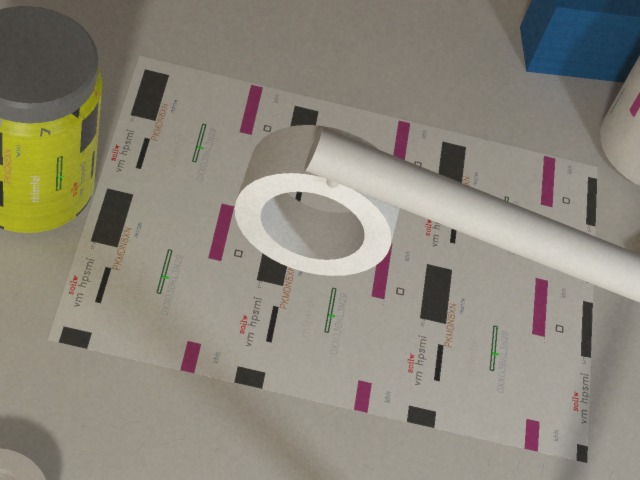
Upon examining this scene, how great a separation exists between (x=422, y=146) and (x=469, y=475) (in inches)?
8.69

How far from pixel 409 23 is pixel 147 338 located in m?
0.302

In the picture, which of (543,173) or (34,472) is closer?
(34,472)

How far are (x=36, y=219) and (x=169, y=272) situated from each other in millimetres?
78

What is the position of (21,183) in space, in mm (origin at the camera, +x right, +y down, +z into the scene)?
(-155, -29, 688)

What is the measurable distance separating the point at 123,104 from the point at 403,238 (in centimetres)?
18.7

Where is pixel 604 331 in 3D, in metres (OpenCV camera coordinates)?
(0.165, 0.053, 0.768)

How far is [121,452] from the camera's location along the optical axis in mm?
669

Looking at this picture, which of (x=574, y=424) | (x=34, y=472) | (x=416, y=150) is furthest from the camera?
(x=416, y=150)

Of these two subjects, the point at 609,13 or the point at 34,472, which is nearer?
the point at 34,472

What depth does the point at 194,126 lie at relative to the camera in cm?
79.7

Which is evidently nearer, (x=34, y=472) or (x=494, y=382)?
(x=34, y=472)

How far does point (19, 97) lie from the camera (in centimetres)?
64.5

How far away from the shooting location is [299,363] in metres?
0.718

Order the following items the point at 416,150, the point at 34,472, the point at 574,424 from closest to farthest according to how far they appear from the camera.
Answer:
1. the point at 34,472
2. the point at 574,424
3. the point at 416,150

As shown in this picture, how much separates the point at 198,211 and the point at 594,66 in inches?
11.48

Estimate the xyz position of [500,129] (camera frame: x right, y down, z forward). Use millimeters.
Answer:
(115, -70, 842)

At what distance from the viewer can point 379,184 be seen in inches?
14.32

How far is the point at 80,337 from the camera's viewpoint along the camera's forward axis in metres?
0.702

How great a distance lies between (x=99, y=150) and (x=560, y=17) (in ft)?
0.986

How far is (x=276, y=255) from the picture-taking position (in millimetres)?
411

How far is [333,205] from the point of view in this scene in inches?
30.82

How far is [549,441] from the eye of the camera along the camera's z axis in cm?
71.9
